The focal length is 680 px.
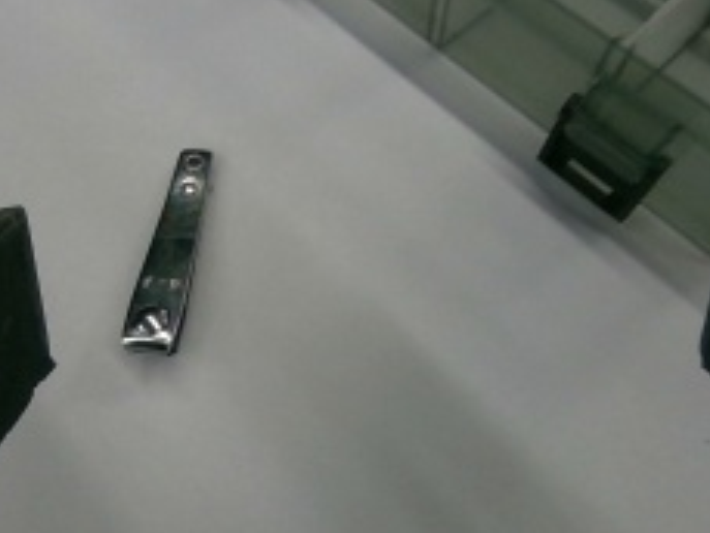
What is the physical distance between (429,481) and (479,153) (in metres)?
0.086

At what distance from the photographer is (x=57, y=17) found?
197 mm

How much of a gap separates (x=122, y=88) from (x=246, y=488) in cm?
11.5

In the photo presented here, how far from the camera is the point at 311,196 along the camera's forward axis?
17.5 cm

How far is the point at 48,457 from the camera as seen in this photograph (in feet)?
0.483

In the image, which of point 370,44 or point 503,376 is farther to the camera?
point 370,44

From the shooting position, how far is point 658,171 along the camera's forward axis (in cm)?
15.0

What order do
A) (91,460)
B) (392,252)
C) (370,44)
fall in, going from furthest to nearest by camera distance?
(370,44) → (392,252) → (91,460)

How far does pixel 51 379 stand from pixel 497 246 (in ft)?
0.367

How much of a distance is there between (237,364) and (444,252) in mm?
58

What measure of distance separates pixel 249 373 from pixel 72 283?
1.98 inches

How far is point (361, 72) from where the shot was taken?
19.2 centimetres

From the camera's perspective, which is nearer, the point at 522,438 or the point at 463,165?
the point at 522,438

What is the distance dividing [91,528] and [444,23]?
0.150 meters

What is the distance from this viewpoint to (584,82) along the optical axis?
154 mm

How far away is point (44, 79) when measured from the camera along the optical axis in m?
0.188

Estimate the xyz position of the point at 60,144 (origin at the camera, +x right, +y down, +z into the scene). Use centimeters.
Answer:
(-8.1, -3.4, 17.9)

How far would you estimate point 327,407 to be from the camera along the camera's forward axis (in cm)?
15.4

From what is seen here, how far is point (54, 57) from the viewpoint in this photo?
19.1 centimetres

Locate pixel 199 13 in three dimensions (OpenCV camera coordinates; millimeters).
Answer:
(-47, -76, 199)

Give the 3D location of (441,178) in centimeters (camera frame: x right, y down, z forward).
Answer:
(2.3, -2.3, 17.8)

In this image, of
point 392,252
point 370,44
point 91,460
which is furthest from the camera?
point 370,44

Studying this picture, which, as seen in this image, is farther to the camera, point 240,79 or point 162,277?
point 240,79
